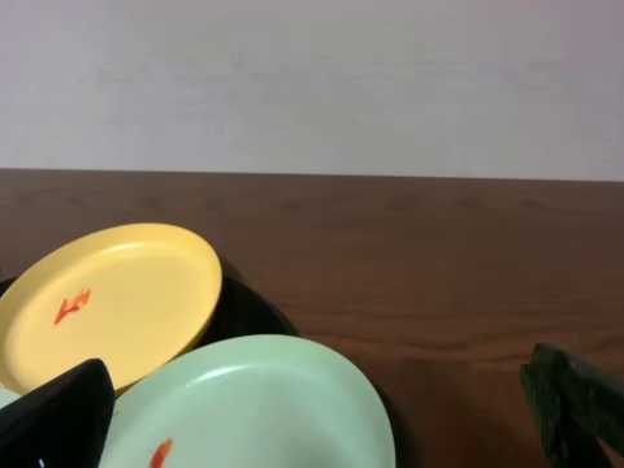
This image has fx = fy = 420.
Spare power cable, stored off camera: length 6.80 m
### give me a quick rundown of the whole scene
A yellow plate and a mint green plate, each with a small red-orange mark, sit at the lower left with something black under them. They're on a dark brown wood-look surface with a pale wall behind. Dark gripper fingers show at the lower left and right edges.

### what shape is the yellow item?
It's round with a raised rim, and looks oval from this angle.

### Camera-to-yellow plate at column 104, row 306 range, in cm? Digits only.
35.7

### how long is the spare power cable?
The spare power cable is 6.80 m long.

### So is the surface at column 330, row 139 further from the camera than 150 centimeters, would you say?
No

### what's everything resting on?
dark brown wood-look surface

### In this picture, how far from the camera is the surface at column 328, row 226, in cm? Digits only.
49.6

